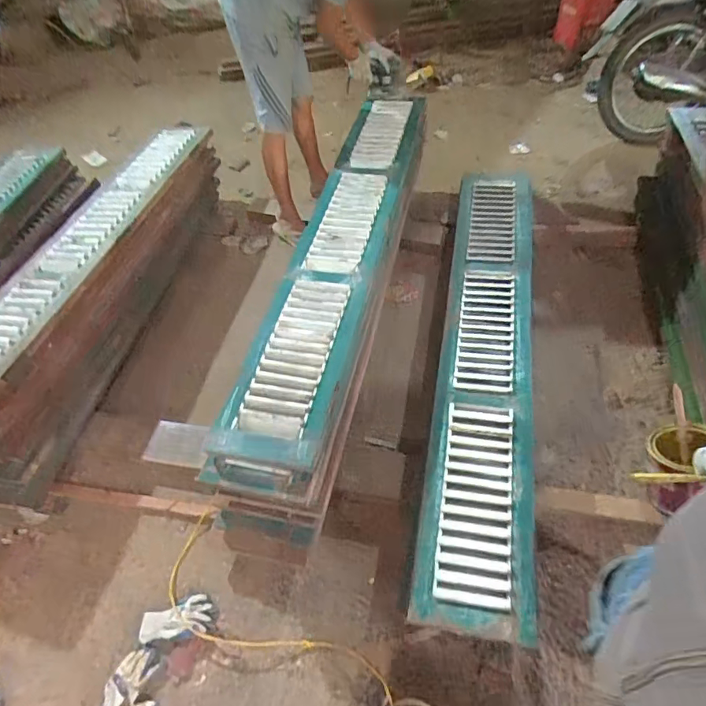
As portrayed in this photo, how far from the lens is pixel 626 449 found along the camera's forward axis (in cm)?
144.6

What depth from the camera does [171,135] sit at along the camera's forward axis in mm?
2063

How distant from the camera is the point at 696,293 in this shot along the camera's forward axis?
5.460ft

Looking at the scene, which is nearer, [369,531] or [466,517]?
[466,517]

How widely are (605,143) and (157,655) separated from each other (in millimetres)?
2807

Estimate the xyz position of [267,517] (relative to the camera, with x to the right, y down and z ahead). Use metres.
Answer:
(-0.218, 0.420, 1.238)

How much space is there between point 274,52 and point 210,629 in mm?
1945

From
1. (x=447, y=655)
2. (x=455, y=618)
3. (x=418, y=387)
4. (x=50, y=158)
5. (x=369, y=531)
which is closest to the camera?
(x=455, y=618)

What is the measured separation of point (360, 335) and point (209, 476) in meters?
0.552

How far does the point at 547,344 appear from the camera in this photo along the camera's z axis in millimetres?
1684

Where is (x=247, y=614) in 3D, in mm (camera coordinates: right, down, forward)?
(-271, 669, 1240)

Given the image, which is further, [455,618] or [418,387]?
[418,387]

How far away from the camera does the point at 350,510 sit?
1368 millimetres

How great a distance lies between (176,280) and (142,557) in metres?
1.012

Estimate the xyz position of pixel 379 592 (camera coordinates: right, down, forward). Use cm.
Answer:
(6.9, 62.3, 125.6)

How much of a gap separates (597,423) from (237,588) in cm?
117.7

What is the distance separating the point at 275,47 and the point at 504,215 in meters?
1.102

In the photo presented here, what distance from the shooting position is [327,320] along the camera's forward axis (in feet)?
4.497

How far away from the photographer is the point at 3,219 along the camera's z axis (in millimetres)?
1991

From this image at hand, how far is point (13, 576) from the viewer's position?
1.347 m

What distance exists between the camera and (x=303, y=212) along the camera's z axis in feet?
7.729

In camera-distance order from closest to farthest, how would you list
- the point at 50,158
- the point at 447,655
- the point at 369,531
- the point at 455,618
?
the point at 455,618 < the point at 447,655 < the point at 369,531 < the point at 50,158

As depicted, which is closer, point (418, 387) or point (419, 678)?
point (419, 678)
